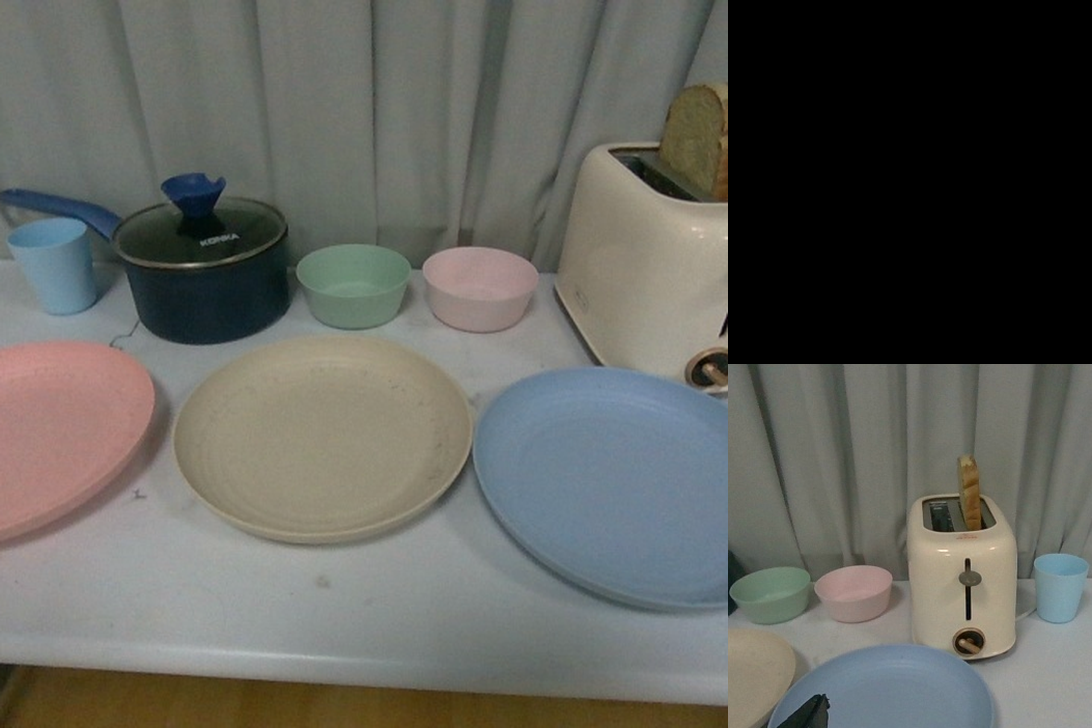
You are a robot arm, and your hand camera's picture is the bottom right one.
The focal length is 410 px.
From the lens, the blue plate @ (886, 725) is about 0.439 m away.
The in-plane displacement between the gripper axis and the blue plate @ (886, 725) amounts to 0.073 m to the left and 0.262 m down.
